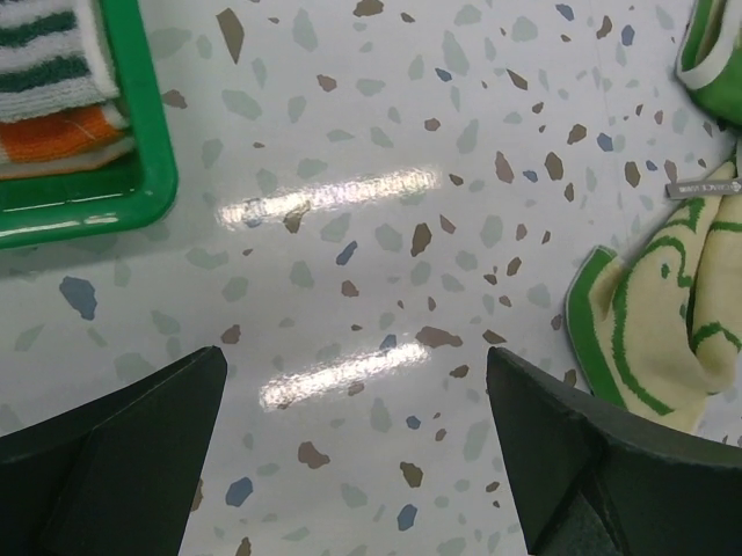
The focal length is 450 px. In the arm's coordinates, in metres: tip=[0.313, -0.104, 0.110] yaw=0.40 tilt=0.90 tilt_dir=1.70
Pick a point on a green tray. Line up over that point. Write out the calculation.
Green tray: pixel (42, 217)
Spot straight below the gripper: (301, 328)
Offset right in the image ≈ -0.098 m
Offset up in the image ≈ 0.046 m
Image right, in the arm's axes = (cos(yaw), sin(yaw)) = (cos(0.40), sin(0.40)) = (0.921, 0.389)
Image up, in the arm's axes = (-sin(yaw), cos(yaw)) = (-0.389, 0.921)
Move = offset right × image right + offset up × image up = -0.098 × (0.921, 0.389) + 0.046 × (-0.389, 0.921) = (-0.108, 0.004) m
Target = tip + move = (0.313, -0.104) + (-0.108, 0.004) = (0.205, -0.100) m
Length of the move = √((-0.108)² + 0.004²) = 0.108 m
Lined up before the move (within 0.02 m)? 0.108 ≥ 0.02, so no
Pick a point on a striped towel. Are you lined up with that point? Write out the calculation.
Striped towel: pixel (55, 57)
Spot straight below the gripper: (301, 328)
Offset right in the image ≈ -0.097 m
Offset up in the image ≈ 0.103 m
Image right, in the arm's axes = (cos(yaw), sin(yaw)) = (cos(0.40), sin(0.40)) = (0.921, 0.389)
Image up, in the arm's axes = (-sin(yaw), cos(yaw)) = (-0.389, 0.921)
Move = offset right × image right + offset up × image up = -0.097 × (0.921, 0.389) + 0.103 × (-0.389, 0.921) = (-0.129, 0.057) m
Target = tip + move = (0.313, -0.104) + (-0.129, 0.057) = (0.184, -0.047) m
Length of the move = √((-0.129)² + 0.057²) = 0.141 m
Lined up (within 0.02 m)? 0.141 ≥ 0.02, so no
